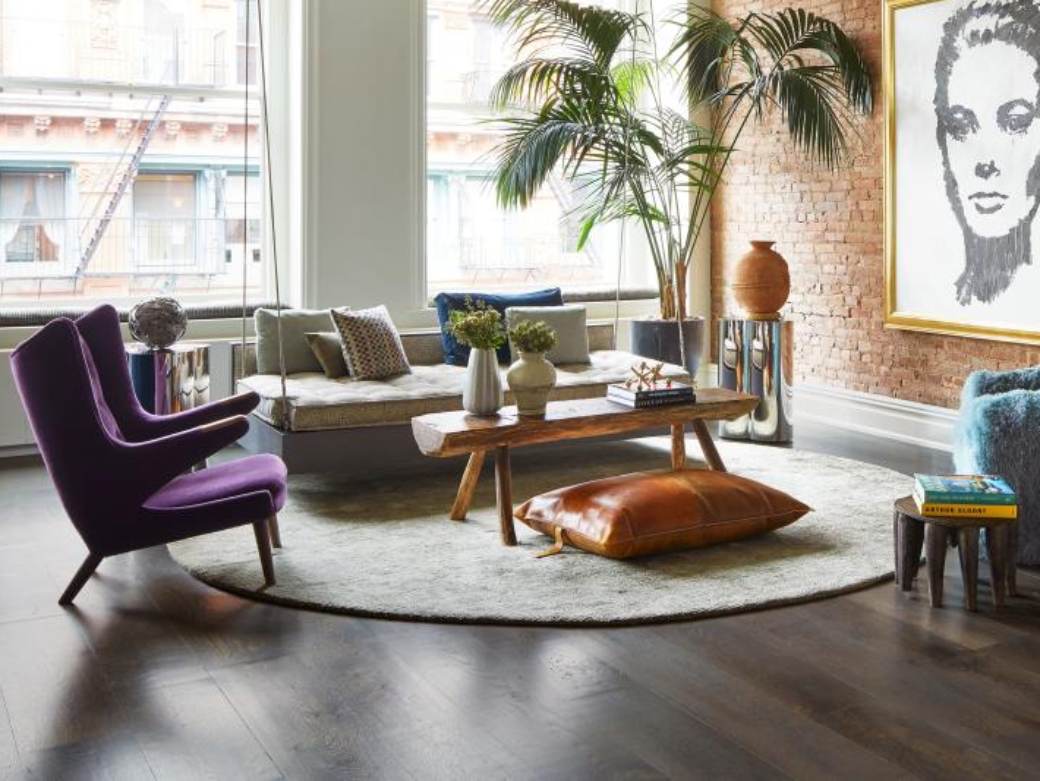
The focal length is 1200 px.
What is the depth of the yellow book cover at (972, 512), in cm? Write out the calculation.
Edges: (919, 511), (1017, 512)
Real size ≈ 30.5 cm
Size in pixels = √((1017 - 919)² + (512 - 511)²) = 98 px
Distance = focal length × real size / size in pixels = 1200 × 30.5 / 98 = 373.5 cm
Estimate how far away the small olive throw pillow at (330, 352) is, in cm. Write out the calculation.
Edges: (321, 331), (335, 379)
Real size ≈ 24.5 cm
Size in pixels = √((335 - 321)² + (379 - 331)²) = 50 px
Distance = focal length × real size / size in pixels = 1200 × 24.5 / 50 = 588.0 cm
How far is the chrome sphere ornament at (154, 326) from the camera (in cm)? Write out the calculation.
Edges: (128, 323), (187, 323)
Real size ≈ 25.7 cm
Size in pixels = 187 - 128 = 59 px
Distance = focal length × real size / size in pixels = 1200 × 25.7 / 59 = 522.7 cm
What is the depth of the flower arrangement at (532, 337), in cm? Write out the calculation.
Edges: (508, 337), (556, 337)
Real size ≈ 19.3 cm
Size in pixels = 556 - 508 = 48 px
Distance = focal length × real size / size in pixels = 1200 × 19.3 / 48 = 482.5 cm
